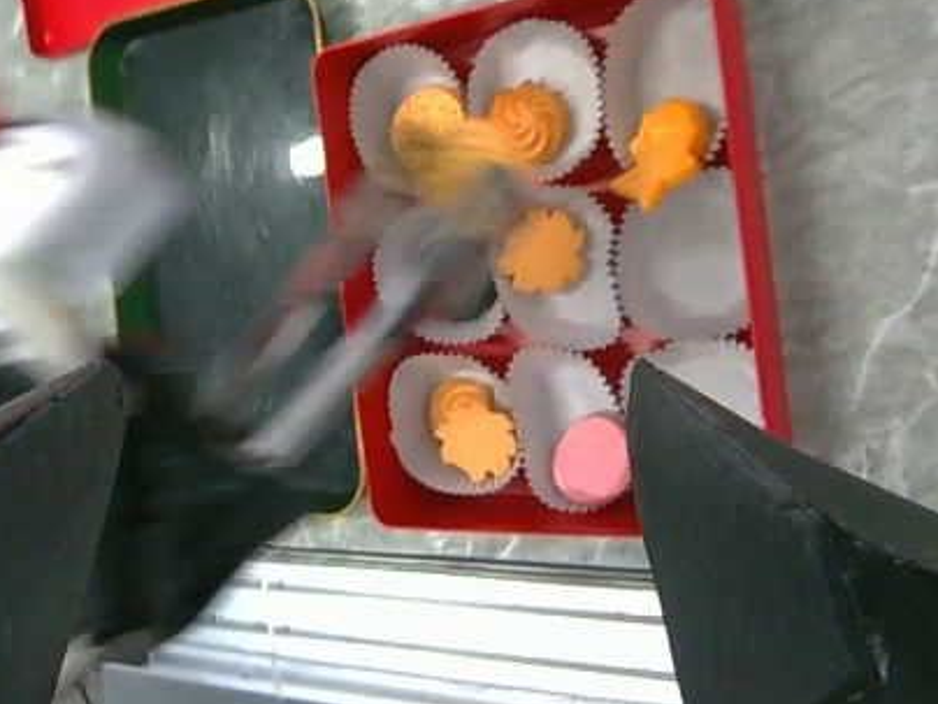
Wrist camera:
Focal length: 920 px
**need distance the red tray at (748, 189) to the cookie at (544, 249)
In cm, please.**
10.4 cm

**Not the length, the width: how wide is the cookie? In cm, please.**
4.0 cm

**Of the cookie and the red tray, which sits deeper in the scene?**
the cookie

